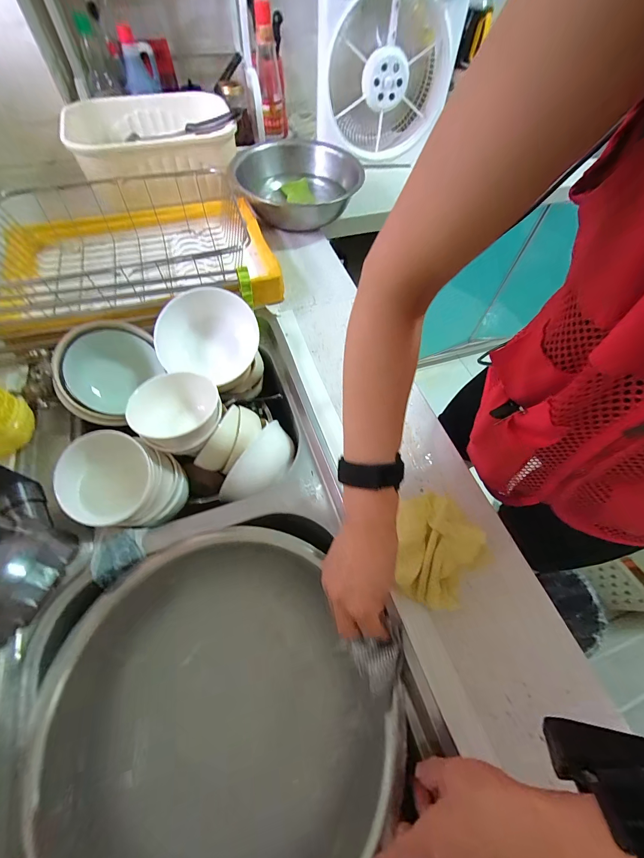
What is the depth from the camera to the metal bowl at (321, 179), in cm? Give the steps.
Opposite edges: (232, 177), (365, 177)
Real size across the view: about 29.8 cm
Size in pixels = 365 - 232 = 133 px
Focal length: about 330 px
Distance from the camera = focal length * real size / size in pixels = 330 * 29.8 / 133 = 73.9 cm
